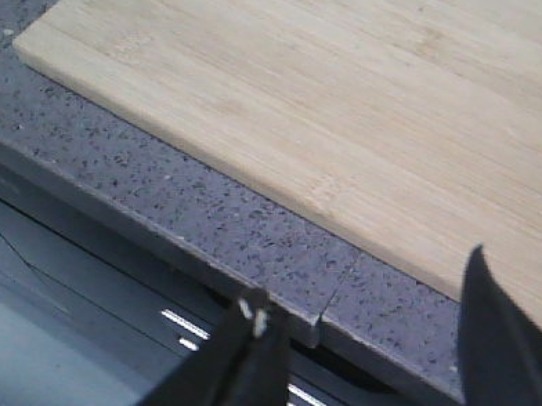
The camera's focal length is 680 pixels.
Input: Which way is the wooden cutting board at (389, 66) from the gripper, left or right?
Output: The answer is right.
